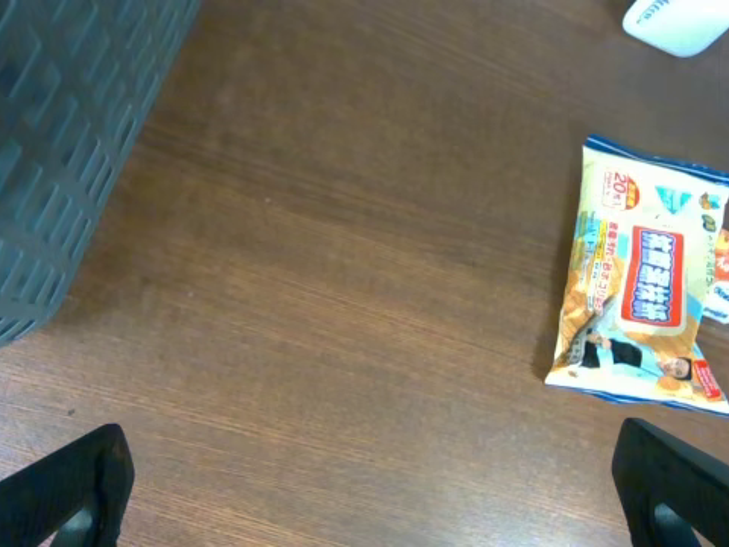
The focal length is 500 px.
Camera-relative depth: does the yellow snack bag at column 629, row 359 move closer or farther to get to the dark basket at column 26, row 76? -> closer
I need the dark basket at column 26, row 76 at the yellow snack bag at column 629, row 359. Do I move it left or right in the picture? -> right
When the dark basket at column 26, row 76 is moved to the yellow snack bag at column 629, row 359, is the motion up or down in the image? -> down
